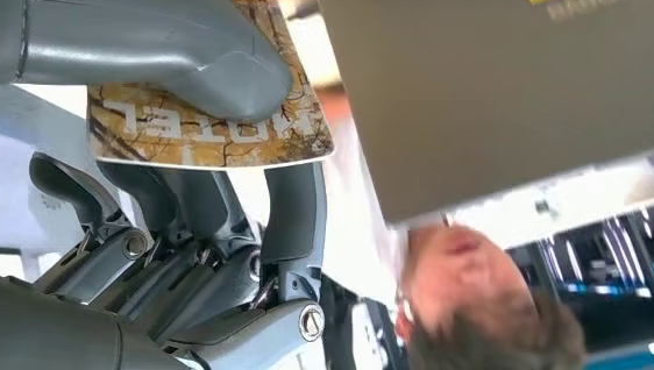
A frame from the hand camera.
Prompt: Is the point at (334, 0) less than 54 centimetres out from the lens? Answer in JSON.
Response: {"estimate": true}

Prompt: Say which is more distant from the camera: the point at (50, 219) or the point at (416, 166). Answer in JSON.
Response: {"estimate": "point at (50, 219)"}

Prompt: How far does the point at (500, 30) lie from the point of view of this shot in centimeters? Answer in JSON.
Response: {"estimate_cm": 36.7}

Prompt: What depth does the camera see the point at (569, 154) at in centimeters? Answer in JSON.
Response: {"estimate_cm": 32.0}

